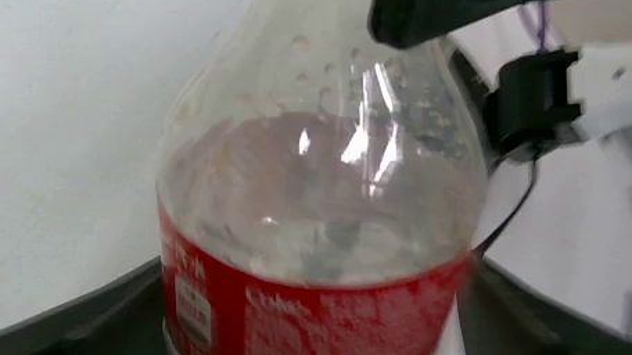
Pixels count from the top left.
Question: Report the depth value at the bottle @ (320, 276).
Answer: ~9.2 centimeters

